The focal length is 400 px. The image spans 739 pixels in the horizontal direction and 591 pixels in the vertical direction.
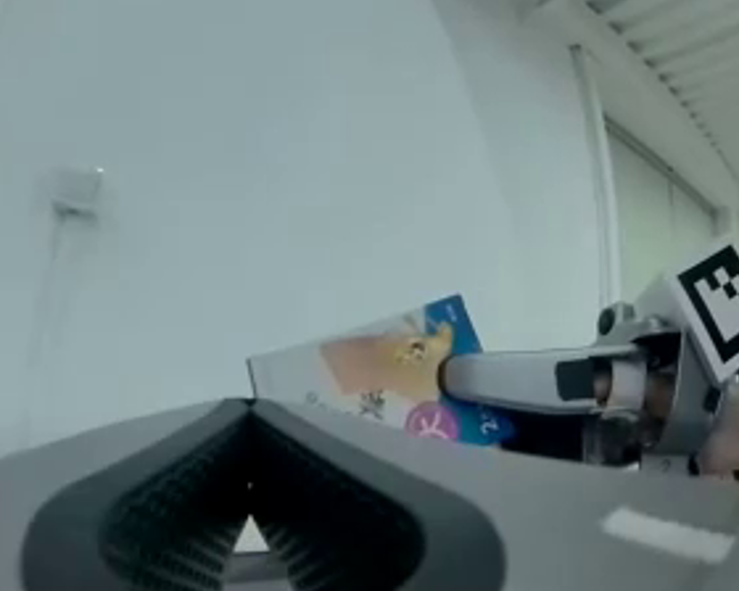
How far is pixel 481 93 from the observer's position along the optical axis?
127.7cm

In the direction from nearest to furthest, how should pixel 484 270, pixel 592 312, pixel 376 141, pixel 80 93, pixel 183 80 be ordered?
pixel 80 93 → pixel 183 80 → pixel 376 141 → pixel 484 270 → pixel 592 312

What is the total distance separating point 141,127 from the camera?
662 millimetres

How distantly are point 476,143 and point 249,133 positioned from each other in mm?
760

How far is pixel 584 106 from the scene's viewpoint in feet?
5.782

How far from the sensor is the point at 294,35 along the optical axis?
862 mm

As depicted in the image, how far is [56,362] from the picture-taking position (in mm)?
598

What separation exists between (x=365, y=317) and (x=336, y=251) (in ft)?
0.573

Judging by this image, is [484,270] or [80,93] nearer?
[80,93]

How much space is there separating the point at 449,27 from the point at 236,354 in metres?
1.247

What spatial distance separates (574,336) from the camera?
155.3cm

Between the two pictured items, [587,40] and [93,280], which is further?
[587,40]

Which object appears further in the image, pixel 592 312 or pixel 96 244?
pixel 592 312

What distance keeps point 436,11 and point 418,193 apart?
0.688 m

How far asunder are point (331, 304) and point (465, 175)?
60.1 cm

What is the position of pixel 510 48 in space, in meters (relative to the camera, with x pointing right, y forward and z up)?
(0.613, 1.418, 0.926)

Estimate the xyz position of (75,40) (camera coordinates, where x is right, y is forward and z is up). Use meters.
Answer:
(-0.591, 0.559, 0.521)

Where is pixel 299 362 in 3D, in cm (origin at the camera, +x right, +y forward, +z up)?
(-3.9, 23.5, -4.0)

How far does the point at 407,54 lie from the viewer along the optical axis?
1.085m

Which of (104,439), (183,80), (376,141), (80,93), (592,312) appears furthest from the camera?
(592,312)

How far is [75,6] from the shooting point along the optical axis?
1.792 ft

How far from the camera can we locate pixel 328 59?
92.0cm

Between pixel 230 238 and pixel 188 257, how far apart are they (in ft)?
0.324
